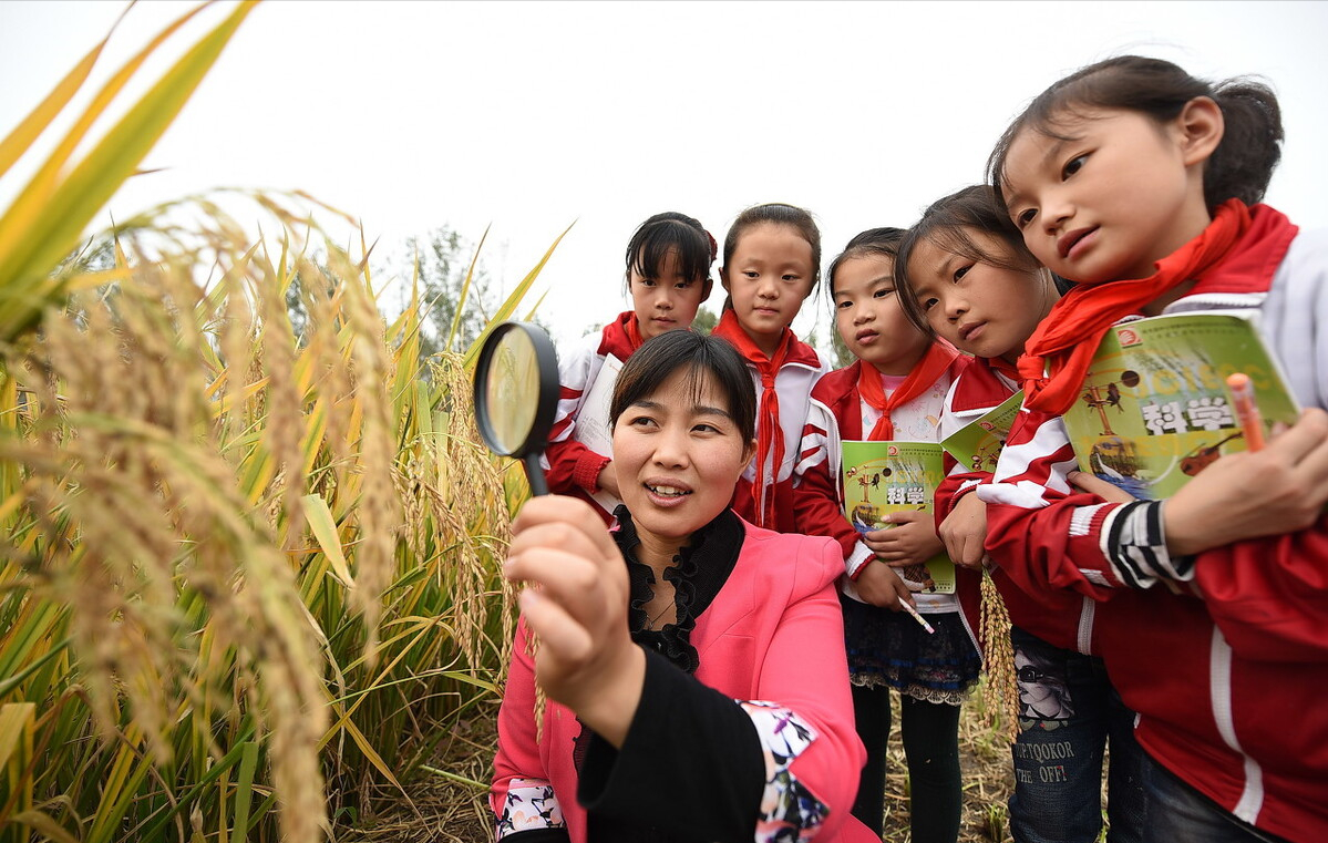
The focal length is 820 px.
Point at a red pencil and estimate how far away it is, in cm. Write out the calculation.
Position in the image: (1246, 409)
Opposite edges: (1236, 372), (1256, 449)
Size in pixels = √((1256 − 1236)² + (449 − 372)²) = 80 px
Actual size ≈ 6.7 cm
Distance from the camera = focal length × actual size / size in pixels = 820 × 6.7 / 80 = 68.7 cm
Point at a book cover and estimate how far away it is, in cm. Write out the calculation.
Position in the image: (1172, 399)
Opposite edges: (1076, 454), (1265, 346)
Size in pixels = √((1265 − 1076)² + (454 − 346)²) = 218 px
Actual size ≈ 21.5 cm
Distance from the camera = focal length × actual size / size in pixels = 820 × 21.5 / 218 = 80.9 cm
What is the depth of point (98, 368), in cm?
45.5
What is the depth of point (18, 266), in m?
0.504
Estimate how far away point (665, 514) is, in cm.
103.6
